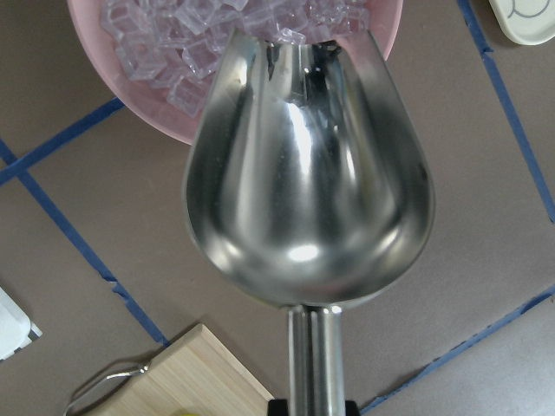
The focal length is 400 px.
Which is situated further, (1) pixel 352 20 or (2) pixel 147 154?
(2) pixel 147 154

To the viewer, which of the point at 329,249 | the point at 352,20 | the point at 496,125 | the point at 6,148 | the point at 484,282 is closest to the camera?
the point at 329,249

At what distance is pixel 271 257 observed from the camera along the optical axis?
0.123 m

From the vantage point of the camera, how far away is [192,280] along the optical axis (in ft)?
1.244

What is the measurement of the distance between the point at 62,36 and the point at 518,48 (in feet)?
1.299

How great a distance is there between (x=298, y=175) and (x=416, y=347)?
0.374 metres

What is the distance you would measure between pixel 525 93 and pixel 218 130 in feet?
1.193

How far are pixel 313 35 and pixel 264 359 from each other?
0.306 meters

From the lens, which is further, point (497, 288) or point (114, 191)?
point (497, 288)

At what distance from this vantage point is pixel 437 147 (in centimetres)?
38.2

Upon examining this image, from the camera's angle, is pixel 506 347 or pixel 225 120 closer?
pixel 225 120

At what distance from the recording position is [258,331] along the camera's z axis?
40.1 centimetres

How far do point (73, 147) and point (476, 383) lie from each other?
48.4cm

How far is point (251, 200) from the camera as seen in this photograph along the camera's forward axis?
12.6cm

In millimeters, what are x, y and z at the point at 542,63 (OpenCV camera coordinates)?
(248, -135, 376)

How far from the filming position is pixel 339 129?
0.128 m

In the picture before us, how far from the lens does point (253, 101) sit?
0.424 ft

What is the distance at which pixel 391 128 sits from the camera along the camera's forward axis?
0.439 ft

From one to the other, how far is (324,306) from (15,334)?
35.9cm

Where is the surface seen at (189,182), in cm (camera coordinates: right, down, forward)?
(-3.1, -0.8, 13.9)

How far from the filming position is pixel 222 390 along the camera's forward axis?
39.2 cm

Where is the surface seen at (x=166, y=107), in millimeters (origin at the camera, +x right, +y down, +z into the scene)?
(-79, -70, 283)

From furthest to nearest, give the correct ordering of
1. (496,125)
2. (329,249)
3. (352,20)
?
1. (496,125)
2. (352,20)
3. (329,249)
